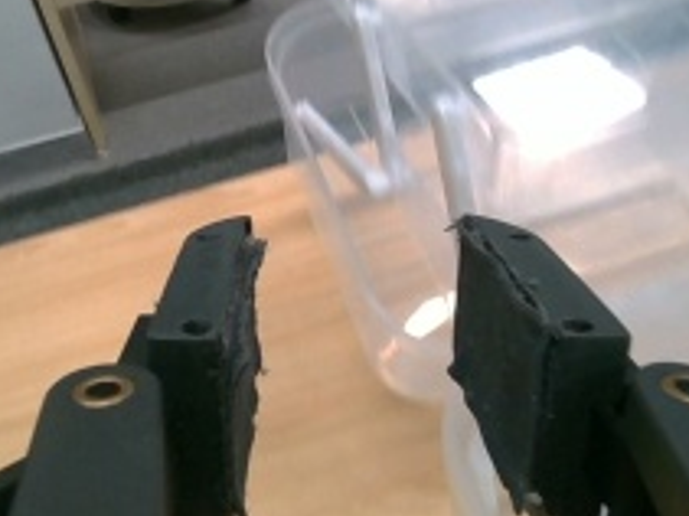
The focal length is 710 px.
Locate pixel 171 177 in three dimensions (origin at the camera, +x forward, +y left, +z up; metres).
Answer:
(1.402, 0.350, 0.162)

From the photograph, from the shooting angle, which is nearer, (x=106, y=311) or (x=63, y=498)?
(x=63, y=498)

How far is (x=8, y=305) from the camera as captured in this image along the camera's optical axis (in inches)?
15.90

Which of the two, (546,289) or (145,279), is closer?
(546,289)

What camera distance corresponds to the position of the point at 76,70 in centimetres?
132.6

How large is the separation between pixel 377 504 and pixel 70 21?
132.5cm

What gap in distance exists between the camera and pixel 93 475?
57 mm

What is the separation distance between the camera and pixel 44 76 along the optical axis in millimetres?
1304

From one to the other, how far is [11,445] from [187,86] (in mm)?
1384

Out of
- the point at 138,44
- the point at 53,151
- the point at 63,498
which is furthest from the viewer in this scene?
the point at 138,44

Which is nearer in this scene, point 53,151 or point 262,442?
point 262,442

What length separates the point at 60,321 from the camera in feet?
1.295

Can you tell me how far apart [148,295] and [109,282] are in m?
0.029

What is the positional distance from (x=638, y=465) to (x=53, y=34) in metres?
1.391

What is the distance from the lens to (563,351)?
7.6 cm

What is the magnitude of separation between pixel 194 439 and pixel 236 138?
1.442 m

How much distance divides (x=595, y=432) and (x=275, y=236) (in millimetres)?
361

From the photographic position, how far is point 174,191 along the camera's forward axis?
4.519 feet

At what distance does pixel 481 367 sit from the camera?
9.6 centimetres

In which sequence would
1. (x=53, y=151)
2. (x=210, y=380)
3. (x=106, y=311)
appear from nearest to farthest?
(x=210, y=380) → (x=106, y=311) → (x=53, y=151)

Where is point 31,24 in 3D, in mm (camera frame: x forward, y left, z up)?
(1229, 570, 425)

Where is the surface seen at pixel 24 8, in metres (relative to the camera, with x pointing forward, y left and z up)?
(1.205, 0.571, 0.446)

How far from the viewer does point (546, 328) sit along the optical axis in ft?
0.252
